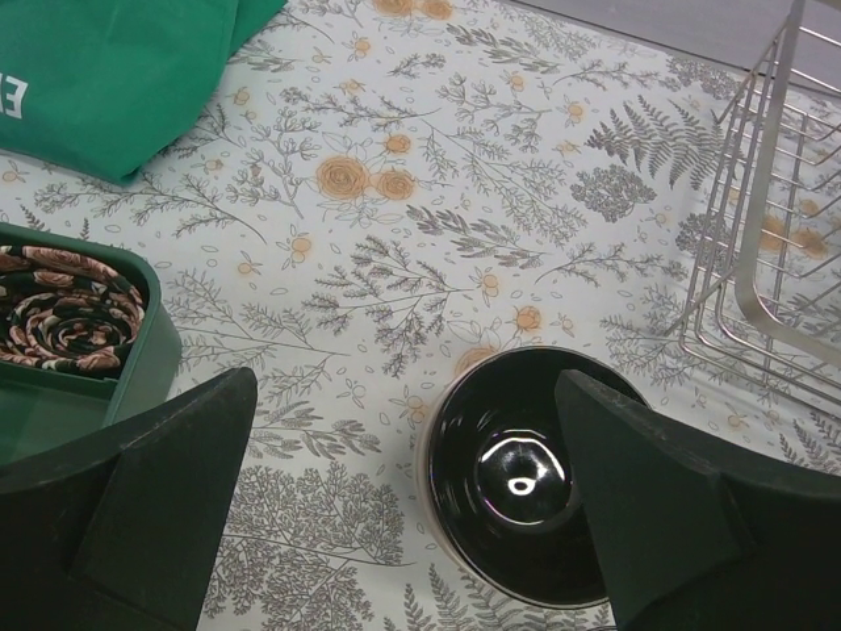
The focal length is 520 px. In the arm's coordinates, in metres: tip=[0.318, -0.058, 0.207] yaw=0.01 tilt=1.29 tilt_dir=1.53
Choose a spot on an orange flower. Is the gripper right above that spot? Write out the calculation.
Orange flower: at (343, 176)
Going straight down, the gripper lands at: (354, 468)
Error right in the image ≈ -0.019 m
Error up in the image ≈ 0.214 m
Image right, in the arm's axes = (cos(yaw), sin(yaw)) = (cos(0.01), sin(0.01)) = (1.000, 0.010)
Image up, in the arm's axes = (-sin(yaw), cos(yaw)) = (-0.010, 1.000)
Move = error right × image right + error up × image up = -0.019 × (1.000, 0.010) + 0.214 × (-0.010, 1.000) = (-0.021, 0.214) m
Goal = tip + move = (0.318, -0.058) + (-0.021, 0.214) = (0.297, 0.156) m
Length of the move = √((-0.021)² + 0.214²) = 0.215 m
Lined up (within 0.02 m)? 0.215 ≥ 0.02, so no
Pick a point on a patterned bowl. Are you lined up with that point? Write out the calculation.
Patterned bowl: at (497, 492)
Going straight down, the gripper lands at: (354, 468)
Error right in the image ≈ 0.070 m
Error up in the image ≈ -0.018 m
Image right, in the arm's axes = (cos(yaw), sin(yaw)) = (cos(0.01), sin(0.01)) = (1.000, 0.010)
Image up, in the arm's axes = (-sin(yaw), cos(yaw)) = (-0.010, 1.000)
Move = error right × image right + error up × image up = 0.070 × (1.000, 0.010) + (-0.018) × (-0.010, 1.000) = (0.070, -0.017) m
Goal = tip + move = (0.318, -0.058) + (0.070, -0.017) = (0.388, -0.075) m
Length of the move = √(0.070² + (-0.017)²) = 0.072 m
Lined up (within 0.02 m)? 0.072 ≥ 0.02, so no
